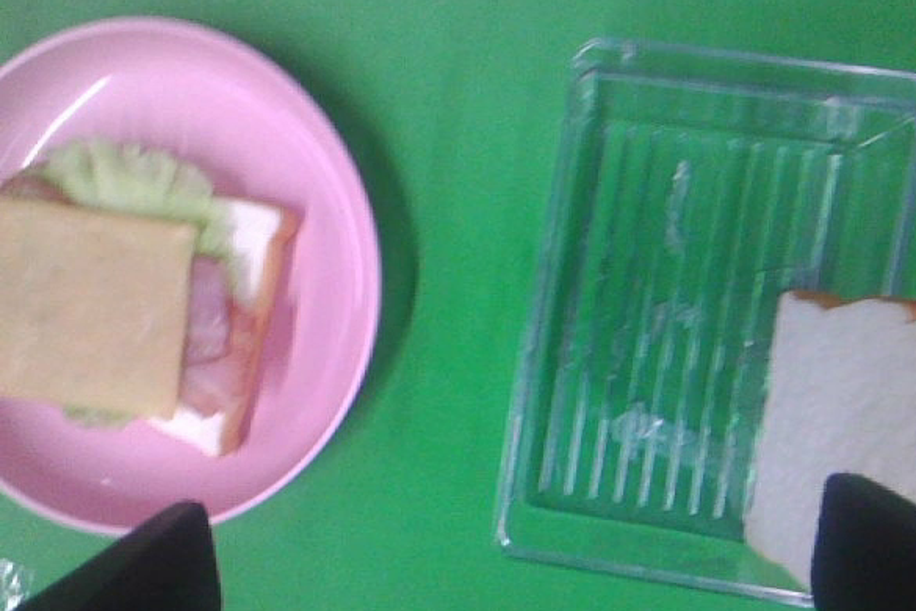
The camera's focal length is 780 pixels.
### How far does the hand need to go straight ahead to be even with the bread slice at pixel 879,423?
About 11.9 cm.

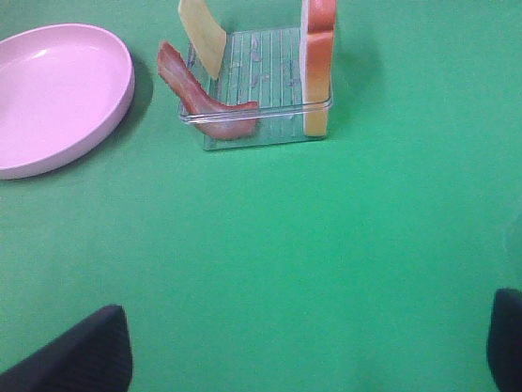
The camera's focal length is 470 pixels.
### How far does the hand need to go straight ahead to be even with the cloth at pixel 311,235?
About 24.2 cm.

